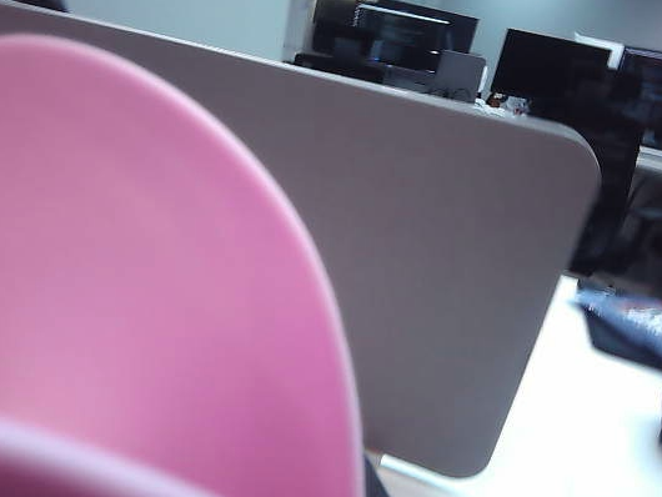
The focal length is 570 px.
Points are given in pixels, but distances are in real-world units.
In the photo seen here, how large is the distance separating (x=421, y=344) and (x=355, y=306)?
0.066m

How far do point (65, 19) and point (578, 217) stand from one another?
1.463ft

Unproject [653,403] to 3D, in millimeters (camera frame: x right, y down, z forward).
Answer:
(444, 214, 794)

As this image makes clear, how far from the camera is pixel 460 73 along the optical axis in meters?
3.787

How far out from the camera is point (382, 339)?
1.645ft

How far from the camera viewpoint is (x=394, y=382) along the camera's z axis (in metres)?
0.514

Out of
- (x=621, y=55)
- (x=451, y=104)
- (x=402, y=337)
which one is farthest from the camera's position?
(x=621, y=55)

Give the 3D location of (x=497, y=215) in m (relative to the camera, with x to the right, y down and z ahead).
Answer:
(0.128, -0.025, 0.438)

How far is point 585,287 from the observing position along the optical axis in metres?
1.132

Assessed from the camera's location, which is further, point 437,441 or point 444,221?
point 437,441

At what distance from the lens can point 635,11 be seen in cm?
416.9

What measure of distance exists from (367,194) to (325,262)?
72 millimetres

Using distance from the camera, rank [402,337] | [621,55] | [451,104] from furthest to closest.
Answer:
[621,55] → [402,337] → [451,104]

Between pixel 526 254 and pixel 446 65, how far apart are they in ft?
11.625

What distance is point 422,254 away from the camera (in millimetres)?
465

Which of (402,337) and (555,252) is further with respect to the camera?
(402,337)

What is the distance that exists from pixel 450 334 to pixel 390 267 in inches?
3.02

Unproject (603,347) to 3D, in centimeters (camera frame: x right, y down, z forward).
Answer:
(43.6, 15.9, 92.1)

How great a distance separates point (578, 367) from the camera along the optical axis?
0.845 m

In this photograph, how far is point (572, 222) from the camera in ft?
1.402

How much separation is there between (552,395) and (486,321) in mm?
356

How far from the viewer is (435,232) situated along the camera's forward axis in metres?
0.456
